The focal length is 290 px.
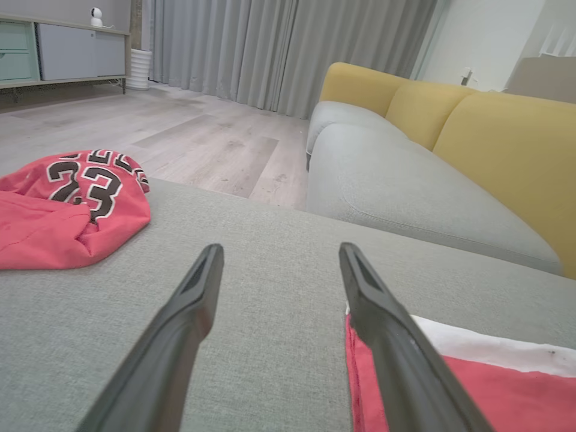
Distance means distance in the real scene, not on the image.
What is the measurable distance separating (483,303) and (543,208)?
702 mm

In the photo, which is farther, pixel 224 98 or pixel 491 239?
pixel 224 98

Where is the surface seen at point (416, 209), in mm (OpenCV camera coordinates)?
(286, -14, 661)

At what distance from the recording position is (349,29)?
10.637ft

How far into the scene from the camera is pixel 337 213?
676 mm

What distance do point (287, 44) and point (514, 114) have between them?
288.9cm

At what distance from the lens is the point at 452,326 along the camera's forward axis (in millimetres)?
275

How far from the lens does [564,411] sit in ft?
0.662

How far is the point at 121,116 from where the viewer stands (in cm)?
202.7

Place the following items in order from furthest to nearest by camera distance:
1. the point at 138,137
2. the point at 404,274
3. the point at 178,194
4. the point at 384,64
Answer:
the point at 384,64
the point at 138,137
the point at 178,194
the point at 404,274

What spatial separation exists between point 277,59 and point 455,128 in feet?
8.458

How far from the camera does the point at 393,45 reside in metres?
3.287

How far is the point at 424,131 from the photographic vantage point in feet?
5.728

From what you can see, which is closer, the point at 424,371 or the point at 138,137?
the point at 424,371

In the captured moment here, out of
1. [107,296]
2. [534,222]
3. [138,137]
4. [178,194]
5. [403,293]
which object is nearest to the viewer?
[107,296]

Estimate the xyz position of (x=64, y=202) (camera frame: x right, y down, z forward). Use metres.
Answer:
(-0.243, -0.015, 0.308)

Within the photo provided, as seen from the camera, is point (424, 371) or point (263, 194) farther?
point (263, 194)

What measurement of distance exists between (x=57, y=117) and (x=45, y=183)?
184.9cm

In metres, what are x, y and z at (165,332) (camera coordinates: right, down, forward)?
(-0.029, 0.027, 0.066)

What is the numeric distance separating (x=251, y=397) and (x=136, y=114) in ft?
7.902

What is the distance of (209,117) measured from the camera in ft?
8.385

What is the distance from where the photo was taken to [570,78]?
1226 millimetres

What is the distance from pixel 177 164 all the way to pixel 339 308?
54.92 inches
